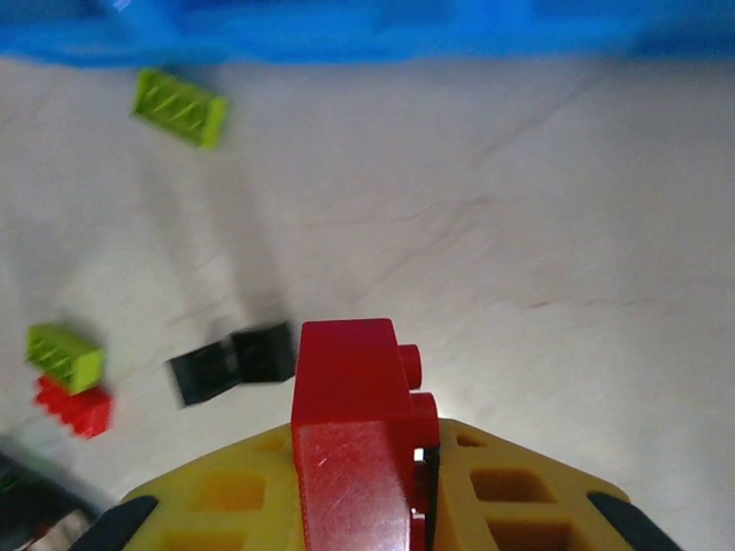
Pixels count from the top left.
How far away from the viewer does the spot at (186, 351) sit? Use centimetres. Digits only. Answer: 31.1
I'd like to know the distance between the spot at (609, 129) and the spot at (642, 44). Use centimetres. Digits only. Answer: 4.2
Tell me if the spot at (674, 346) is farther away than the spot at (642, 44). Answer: Yep
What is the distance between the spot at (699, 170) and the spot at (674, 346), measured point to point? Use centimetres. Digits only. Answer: 7.1
